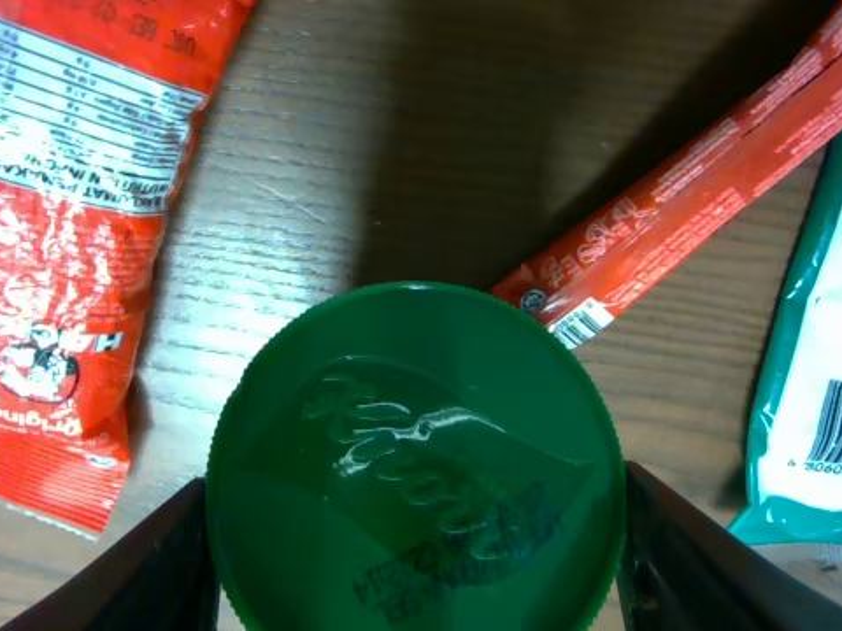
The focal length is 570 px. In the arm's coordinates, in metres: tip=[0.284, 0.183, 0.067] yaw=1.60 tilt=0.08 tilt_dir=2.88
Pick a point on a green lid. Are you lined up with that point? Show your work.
Green lid: at (414, 474)
Going straight down, the gripper lands at: (398, 338)
Gap right in the picture ≈ 0.002 m
Gap up in the picture ≈ 0.021 m (measured parallel to the ground, though from here the point appears below the landing spot)
Picture right, in the arm's axes = (cos(yaw), sin(yaw)) = (cos(1.60), sin(1.60)) = (-0.029, 1.000)
Picture up, in the arm's axes = (-sin(yaw), cos(yaw)) = (-1.000, -0.029)
Move = gap right × picture right + gap up × picture up = 0.002 × (-0.029, 1.000) + 0.021 × (-1.000, -0.029) = (-0.021, 0.001) m
Target = tip + move = (0.284, 0.183) + (-0.021, 0.001) = (0.263, 0.184) m
Length of the move = √((-0.021)² + 0.001²) = 0.021 m
Lined up (within 0.02 m)? 0.021 ≥ 0.02, so no
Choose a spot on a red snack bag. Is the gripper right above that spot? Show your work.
Red snack bag: at (602, 265)
Going straight down, the gripper lands at: (398, 338)
Gap right in the picture ≈ 0.053 m
Gap up in the picture ≈ 0.026 m
Picture right, in the arm's axes = (cos(yaw), sin(yaw)) = (cos(1.60), sin(1.60)) = (-0.029, 1.000)
Picture up, in the arm's axes = (-sin(yaw), cos(yaw)) = (-1.000, -0.029)
Move = gap right × picture right + gap up × picture up = 0.053 × (-0.029, 1.000) + 0.026 × (-1.000, -0.029) = (-0.028, 0.052) m
Target = tip + move = (0.284, 0.183) + (-0.028, 0.052) = (0.256, 0.235) m
Length of the move = √((-0.028)² + 0.052²) = 0.059 m
Lined up (within 0.02 m)? 0.059 ≥ 0.02, so no
